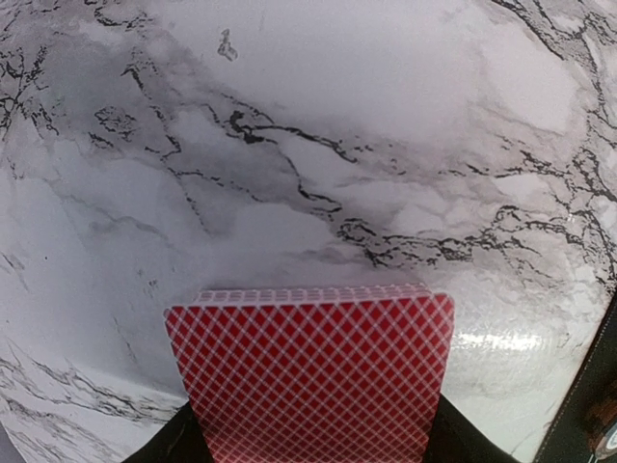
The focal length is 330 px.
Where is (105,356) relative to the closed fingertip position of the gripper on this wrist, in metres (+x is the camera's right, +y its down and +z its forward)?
(-0.075, -0.011, 0.001)

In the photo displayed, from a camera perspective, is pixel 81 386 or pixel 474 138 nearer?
pixel 474 138

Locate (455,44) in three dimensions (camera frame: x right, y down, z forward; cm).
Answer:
(3.3, -4.6, 6.3)

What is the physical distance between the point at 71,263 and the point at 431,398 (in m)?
0.11

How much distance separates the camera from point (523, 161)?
0.232ft

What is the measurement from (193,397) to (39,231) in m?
0.07

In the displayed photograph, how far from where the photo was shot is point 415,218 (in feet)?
0.25

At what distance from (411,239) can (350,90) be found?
3.8 centimetres

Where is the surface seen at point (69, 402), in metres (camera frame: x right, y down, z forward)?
(-0.111, 0.075, 0.106)

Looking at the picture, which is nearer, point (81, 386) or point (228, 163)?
point (228, 163)

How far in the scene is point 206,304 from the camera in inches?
2.72

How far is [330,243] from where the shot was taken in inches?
3.10

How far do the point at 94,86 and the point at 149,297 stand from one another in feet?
0.20

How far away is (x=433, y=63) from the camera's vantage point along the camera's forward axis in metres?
0.07

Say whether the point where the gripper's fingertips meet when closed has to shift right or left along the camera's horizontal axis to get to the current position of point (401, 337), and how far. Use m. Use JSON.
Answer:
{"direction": "right", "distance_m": 0.019}

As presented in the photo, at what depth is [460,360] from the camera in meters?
0.09

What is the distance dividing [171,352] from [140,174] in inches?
2.17

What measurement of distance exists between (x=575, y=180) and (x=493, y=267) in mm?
36

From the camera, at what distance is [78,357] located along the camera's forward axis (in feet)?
0.31

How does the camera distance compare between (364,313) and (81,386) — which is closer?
(364,313)

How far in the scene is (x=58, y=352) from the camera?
96 mm

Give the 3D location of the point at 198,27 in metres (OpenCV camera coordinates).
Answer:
(-0.028, -0.051, 0.064)

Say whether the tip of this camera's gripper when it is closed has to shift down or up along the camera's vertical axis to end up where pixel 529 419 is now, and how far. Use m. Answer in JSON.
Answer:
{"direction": "down", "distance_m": 0.021}

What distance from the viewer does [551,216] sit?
0.07 metres

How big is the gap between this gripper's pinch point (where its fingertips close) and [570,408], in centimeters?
10.8
